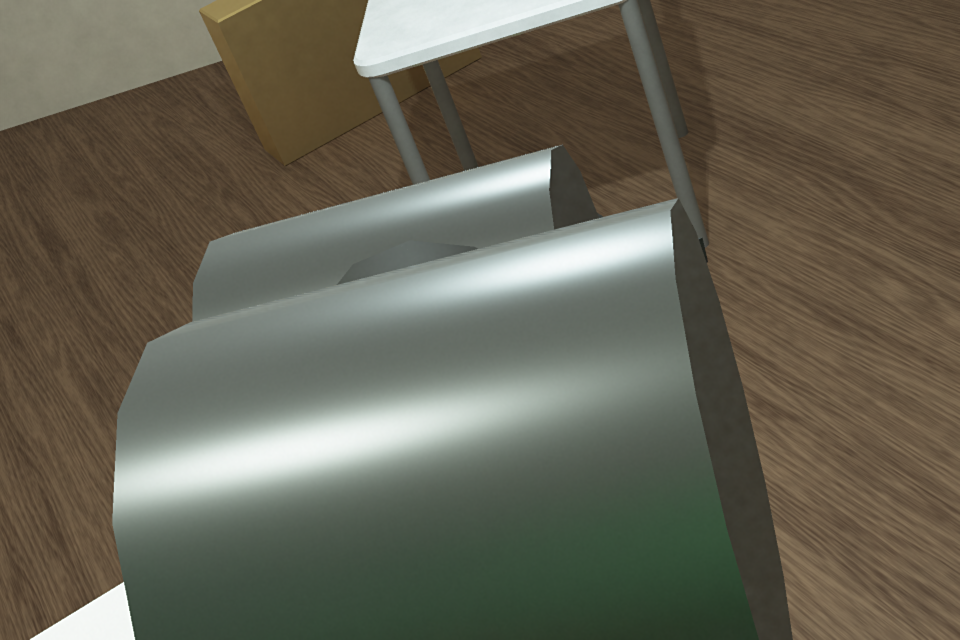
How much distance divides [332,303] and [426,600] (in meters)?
0.056

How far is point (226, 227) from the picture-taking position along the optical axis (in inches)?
114.53

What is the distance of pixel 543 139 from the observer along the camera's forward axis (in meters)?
2.757

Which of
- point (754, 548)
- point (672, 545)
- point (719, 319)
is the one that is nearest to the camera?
point (672, 545)

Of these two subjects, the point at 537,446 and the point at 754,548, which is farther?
the point at 754,548

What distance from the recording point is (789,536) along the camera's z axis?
5.616 feet

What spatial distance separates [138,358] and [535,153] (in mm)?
2308

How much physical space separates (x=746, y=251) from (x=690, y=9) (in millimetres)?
956

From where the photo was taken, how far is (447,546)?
0.219m

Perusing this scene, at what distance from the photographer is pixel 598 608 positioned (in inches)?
8.53

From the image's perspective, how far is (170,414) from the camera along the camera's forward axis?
239 millimetres

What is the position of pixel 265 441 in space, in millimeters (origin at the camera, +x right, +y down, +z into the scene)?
(-34, 19, 231)

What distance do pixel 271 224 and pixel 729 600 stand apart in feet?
0.691

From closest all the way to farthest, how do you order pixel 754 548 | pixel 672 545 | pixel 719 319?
pixel 672 545 < pixel 754 548 < pixel 719 319

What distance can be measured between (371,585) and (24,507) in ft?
7.318

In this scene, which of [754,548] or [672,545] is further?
[754,548]

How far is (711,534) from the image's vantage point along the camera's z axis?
0.686ft

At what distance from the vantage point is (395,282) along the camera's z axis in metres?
0.247

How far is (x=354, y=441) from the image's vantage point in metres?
0.225

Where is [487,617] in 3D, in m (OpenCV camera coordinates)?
(0.001, 0.045, 0.220)

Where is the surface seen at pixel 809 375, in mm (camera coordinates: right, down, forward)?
(440, 74, 1937)

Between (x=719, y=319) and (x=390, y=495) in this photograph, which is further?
(x=719, y=319)

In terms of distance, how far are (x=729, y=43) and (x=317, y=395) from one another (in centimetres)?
269.8
